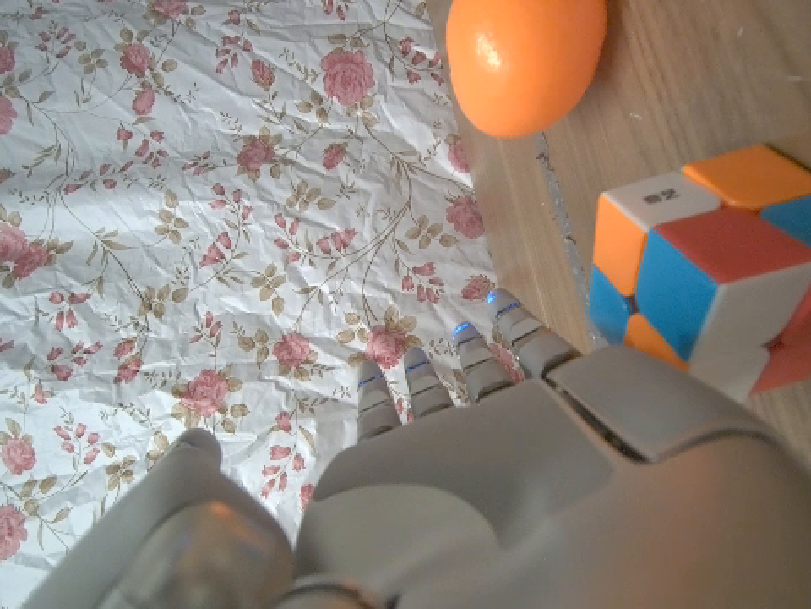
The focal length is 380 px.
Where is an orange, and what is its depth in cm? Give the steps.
Position in the image: (527, 60)
Opposite edges: (450, 69), (597, 69)
Apparent size = 597 - 450 = 147 px
True size ~ 6.7 cm
Distance = focal length * true size / apparent size = 380 * 6.7 / 147 = 17.3 cm
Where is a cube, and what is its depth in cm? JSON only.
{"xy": [747, 261], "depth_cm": 8.8}
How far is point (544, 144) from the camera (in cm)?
27.8
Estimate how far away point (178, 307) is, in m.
0.531
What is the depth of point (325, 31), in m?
0.592
